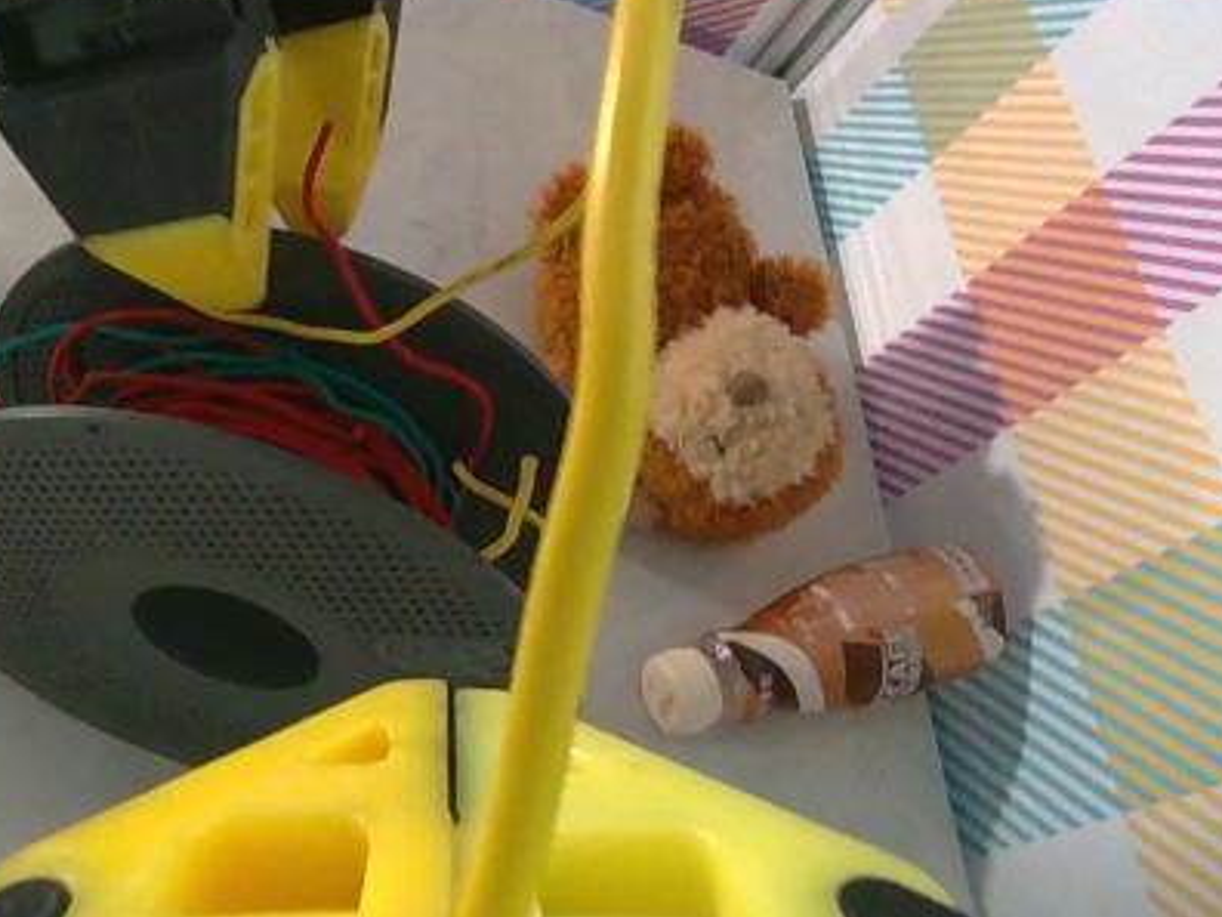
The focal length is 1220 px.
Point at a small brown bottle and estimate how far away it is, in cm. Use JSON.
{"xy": [877, 631], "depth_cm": 49.6}
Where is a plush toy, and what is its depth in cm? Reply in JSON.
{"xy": [742, 452], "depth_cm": 49.9}
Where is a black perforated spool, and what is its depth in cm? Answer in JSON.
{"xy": [186, 585], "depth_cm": 29.6}
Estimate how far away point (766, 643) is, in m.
0.492
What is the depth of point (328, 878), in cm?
7.2
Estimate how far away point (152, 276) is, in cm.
26.1
